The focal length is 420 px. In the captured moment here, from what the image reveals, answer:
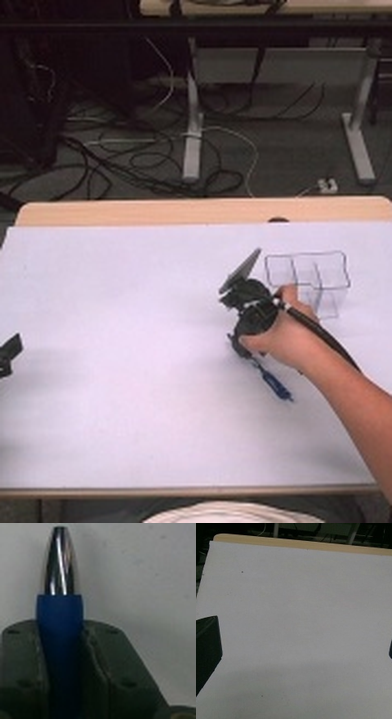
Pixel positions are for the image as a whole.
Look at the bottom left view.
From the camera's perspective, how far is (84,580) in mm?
109

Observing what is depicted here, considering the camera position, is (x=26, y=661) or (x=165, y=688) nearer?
(x=26, y=661)

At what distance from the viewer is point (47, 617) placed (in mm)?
93

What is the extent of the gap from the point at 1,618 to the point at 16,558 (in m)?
0.017

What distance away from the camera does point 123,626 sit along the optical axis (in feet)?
0.388

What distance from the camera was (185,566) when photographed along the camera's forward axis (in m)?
0.117

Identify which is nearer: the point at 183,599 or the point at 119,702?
the point at 119,702

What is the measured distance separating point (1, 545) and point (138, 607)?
41 mm

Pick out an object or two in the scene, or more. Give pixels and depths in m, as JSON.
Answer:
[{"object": "blue pen", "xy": [61, 642], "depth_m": 0.094}]

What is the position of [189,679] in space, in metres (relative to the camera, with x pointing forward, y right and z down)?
(0.121, 0.024, 0.016)

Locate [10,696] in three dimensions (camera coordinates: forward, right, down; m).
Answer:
(0.074, -0.016, 0.014)

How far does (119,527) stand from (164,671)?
4.1cm

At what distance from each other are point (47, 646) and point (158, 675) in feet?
0.128

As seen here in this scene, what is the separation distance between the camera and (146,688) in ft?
0.252

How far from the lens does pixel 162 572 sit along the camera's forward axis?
11.7 centimetres

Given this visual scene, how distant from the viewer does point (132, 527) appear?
0.378ft

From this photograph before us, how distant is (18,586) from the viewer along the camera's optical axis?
11.4cm
